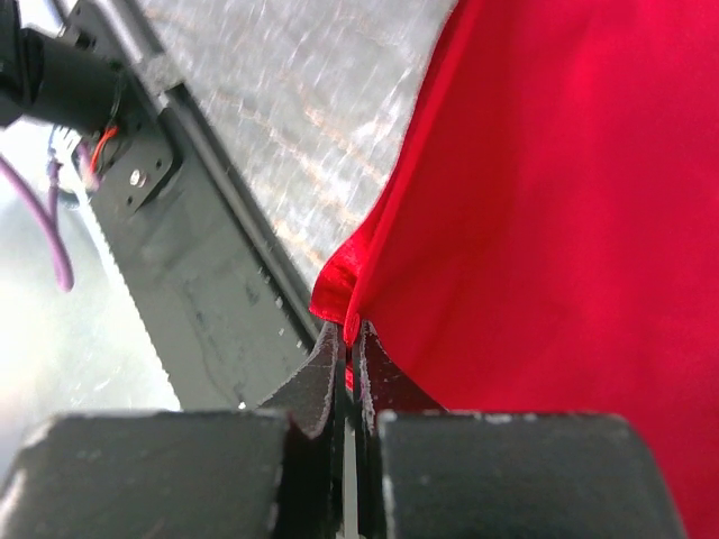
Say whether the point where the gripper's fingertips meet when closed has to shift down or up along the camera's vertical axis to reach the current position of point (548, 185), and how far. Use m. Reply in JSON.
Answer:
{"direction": "up", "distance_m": 0.057}

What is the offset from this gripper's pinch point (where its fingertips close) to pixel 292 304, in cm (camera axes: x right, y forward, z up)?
(-3.8, 12.4, 0.0)

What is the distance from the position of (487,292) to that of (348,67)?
0.156 meters

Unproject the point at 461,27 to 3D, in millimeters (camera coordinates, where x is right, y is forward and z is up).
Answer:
(47, 198, 111)

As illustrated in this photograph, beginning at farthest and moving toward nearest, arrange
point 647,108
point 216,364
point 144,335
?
point 144,335, point 216,364, point 647,108

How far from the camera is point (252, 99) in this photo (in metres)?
0.291

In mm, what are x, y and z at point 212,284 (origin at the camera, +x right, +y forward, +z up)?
(-99, 301, -10)

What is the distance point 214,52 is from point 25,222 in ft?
0.890

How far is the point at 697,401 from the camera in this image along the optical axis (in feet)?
0.553

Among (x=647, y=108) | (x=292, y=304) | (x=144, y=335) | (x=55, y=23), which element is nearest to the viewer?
(x=647, y=108)

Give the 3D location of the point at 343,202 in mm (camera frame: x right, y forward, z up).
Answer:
(-8, 256, 40)

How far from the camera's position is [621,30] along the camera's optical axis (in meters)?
0.174

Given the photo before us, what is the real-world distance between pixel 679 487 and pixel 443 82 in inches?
7.66

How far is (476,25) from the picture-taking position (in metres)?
0.193

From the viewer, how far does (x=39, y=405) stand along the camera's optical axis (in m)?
0.401

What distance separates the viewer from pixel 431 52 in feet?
0.759

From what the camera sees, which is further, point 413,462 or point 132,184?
point 132,184

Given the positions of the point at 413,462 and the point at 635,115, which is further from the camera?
the point at 635,115

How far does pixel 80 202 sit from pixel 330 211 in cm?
25.6

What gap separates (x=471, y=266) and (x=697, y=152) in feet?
0.314

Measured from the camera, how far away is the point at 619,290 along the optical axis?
7.06 inches

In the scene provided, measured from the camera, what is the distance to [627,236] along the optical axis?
0.178 metres

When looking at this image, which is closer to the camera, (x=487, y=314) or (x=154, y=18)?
(x=487, y=314)

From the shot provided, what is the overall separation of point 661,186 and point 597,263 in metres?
0.038

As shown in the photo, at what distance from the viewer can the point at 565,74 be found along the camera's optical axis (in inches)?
7.16

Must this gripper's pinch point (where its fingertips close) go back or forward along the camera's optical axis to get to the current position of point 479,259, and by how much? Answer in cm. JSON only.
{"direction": "forward", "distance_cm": 4.4}

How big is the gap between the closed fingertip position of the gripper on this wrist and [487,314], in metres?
0.074
